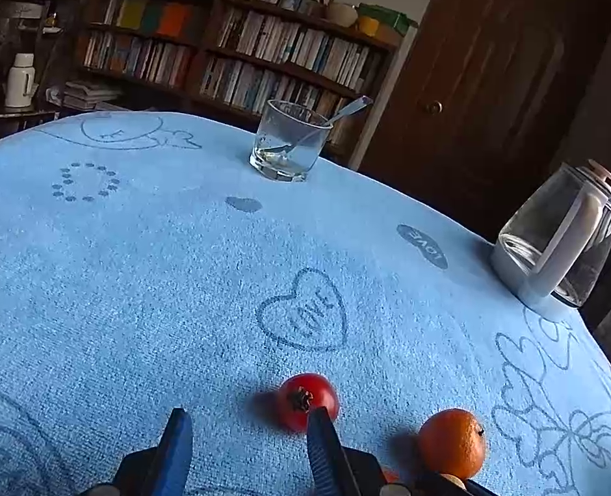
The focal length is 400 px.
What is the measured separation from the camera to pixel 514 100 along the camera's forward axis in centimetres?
161.5

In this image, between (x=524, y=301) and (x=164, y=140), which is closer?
(x=164, y=140)

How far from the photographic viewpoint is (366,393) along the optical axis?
20.7 centimetres

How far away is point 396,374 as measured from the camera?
231 mm

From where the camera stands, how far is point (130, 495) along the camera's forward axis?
0.216ft

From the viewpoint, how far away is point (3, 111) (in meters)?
1.302

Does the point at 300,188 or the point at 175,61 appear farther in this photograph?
the point at 175,61

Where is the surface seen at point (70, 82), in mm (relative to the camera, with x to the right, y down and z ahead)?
(-1269, -1005, 1855)

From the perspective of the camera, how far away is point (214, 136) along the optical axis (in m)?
0.473

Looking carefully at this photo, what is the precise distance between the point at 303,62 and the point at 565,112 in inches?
48.13

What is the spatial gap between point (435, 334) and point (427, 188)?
1706mm

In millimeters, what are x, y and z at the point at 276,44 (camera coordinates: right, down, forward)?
(-99, -932, 1652)

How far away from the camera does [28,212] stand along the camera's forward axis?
0.208 m

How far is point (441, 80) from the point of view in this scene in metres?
1.690

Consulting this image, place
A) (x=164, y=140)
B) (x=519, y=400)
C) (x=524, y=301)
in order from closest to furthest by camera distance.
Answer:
(x=519, y=400) → (x=164, y=140) → (x=524, y=301)

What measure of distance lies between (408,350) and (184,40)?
6.260ft

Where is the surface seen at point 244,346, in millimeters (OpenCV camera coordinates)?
(-31, 51, 200)

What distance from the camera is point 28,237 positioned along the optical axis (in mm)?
190

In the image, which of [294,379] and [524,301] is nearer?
[294,379]

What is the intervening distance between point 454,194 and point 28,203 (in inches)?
74.37

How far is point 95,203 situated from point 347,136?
1.601 meters

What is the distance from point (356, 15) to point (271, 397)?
173.3cm

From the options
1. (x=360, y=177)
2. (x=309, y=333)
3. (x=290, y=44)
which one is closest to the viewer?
(x=309, y=333)
